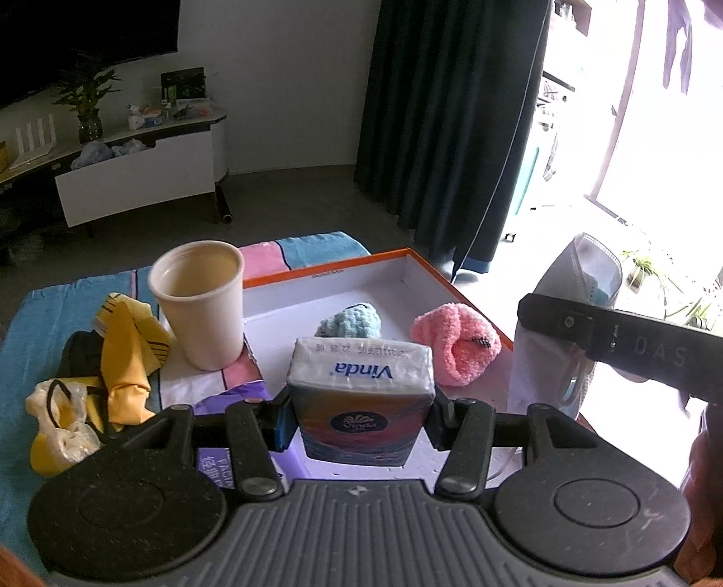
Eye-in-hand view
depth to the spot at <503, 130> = 0.72 m
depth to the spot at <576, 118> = 1.34 m
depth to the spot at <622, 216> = 1.60 m
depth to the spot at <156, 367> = 0.25 m
